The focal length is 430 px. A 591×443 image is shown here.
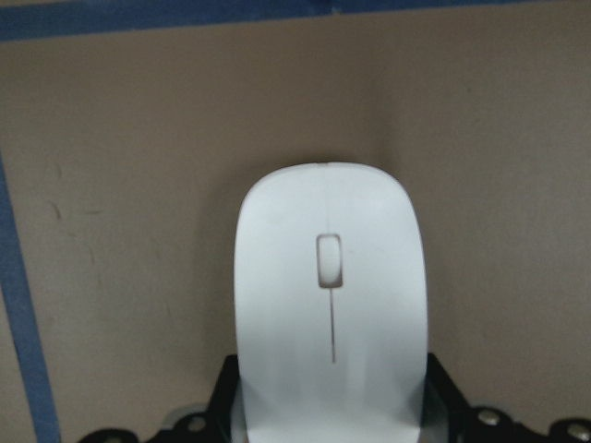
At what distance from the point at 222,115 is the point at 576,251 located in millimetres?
128

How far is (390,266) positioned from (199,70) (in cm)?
8.4

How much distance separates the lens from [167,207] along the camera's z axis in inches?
5.66

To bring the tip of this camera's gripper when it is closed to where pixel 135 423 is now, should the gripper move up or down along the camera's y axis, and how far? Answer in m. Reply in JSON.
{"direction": "down", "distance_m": 0.019}

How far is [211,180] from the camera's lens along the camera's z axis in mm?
142

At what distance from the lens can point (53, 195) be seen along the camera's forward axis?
0.14 metres

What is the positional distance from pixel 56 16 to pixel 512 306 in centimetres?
17.8

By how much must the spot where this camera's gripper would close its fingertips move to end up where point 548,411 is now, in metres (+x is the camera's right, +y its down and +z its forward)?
(0.083, 0.014, 0.001)

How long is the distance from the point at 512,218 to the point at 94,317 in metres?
0.15

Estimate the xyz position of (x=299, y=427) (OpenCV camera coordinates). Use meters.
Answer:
(0.001, 0.063, 0.132)

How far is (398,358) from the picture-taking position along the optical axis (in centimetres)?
13.1

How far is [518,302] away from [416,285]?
0.05 m

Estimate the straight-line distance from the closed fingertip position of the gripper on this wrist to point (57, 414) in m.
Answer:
0.10

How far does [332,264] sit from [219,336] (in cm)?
5.4

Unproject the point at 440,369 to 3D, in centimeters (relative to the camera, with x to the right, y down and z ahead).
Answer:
(4.6, 4.8, 13.8)

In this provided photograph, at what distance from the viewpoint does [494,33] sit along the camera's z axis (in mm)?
132

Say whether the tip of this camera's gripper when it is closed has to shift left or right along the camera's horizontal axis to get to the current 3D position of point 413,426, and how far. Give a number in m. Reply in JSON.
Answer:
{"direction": "right", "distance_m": 0.024}

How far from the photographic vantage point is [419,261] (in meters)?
0.13

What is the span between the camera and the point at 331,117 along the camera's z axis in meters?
0.14

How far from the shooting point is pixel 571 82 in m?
0.14

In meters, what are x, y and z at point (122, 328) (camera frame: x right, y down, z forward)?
(-0.063, 0.038, 0.154)

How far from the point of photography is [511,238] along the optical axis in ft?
0.48
